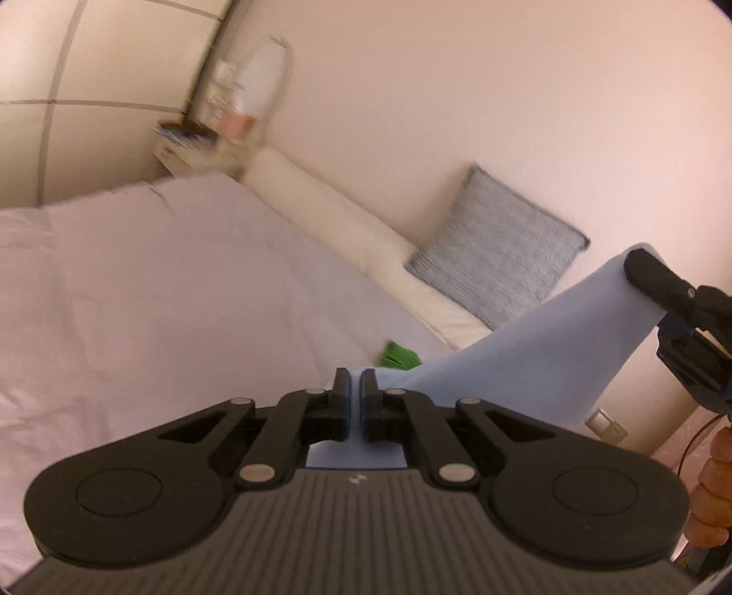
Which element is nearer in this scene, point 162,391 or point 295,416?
point 295,416

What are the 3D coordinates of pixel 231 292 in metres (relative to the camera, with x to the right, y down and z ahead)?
(-0.281, 0.003, 0.717)

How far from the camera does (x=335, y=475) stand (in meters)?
0.061

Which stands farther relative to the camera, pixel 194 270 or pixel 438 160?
pixel 438 160

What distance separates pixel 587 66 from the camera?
2.267 feet

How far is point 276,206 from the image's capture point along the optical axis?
1.121 meters

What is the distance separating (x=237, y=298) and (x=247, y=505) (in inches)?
27.86

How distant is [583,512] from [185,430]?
0.092m

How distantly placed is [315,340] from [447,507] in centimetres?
68.7

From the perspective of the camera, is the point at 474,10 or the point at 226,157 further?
the point at 226,157

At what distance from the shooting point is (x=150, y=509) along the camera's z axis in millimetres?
42

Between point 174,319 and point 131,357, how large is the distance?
0.129 m

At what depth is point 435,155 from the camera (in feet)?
3.287

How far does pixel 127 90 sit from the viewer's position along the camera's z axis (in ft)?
3.399

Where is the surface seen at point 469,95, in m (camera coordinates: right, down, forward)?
(0.351, -0.621, 0.907)

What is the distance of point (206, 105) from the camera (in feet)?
4.424

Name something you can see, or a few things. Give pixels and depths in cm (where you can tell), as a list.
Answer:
- green knit (400, 354): 70.9 cm
- blue cloth (525, 357)
- wall (503, 92): 85.2 cm
- cream headboard (366, 238): 103.3 cm
- grey cushion (498, 265): 86.7 cm
- bed (160, 298): 60.9 cm

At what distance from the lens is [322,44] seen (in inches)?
43.27
